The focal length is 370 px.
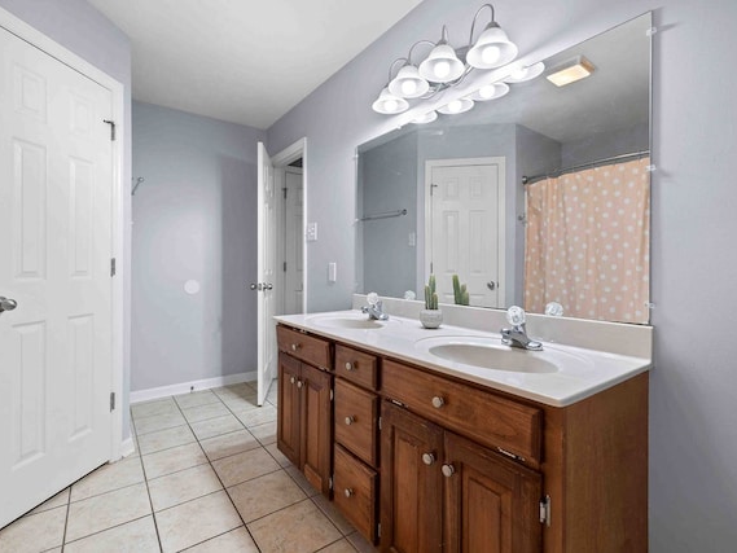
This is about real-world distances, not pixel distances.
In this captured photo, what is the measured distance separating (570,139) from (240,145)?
2.96 m

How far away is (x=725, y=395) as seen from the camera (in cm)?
98

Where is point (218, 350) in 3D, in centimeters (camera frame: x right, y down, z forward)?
(-137, 67, 336)

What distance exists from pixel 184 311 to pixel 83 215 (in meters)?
1.48

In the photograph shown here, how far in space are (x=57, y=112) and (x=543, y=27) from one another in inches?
83.7

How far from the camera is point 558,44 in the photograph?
133 centimetres

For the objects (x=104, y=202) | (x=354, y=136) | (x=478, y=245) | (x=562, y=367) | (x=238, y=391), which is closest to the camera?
(x=562, y=367)

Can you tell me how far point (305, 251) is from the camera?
9.52 feet

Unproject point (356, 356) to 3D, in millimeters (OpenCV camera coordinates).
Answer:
(-44, 299, 1375)

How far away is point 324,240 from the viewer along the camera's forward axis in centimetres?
267

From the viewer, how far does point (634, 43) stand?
45.0 inches

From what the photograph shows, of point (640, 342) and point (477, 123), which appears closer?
point (640, 342)

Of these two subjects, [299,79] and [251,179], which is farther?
[251,179]

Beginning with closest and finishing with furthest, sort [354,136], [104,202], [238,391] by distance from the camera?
1. [104,202]
2. [354,136]
3. [238,391]

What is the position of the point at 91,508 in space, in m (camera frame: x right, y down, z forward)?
(-1.23, 1.03, 1.63)

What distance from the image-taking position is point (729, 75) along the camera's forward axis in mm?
979

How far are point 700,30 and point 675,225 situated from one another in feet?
1.76

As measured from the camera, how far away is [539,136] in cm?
142

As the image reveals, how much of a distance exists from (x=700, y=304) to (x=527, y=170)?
715 mm

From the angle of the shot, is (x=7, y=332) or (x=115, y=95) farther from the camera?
(x=115, y=95)

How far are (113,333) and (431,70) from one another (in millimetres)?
2122

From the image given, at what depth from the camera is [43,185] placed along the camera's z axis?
1.64m

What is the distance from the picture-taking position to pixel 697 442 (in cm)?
102
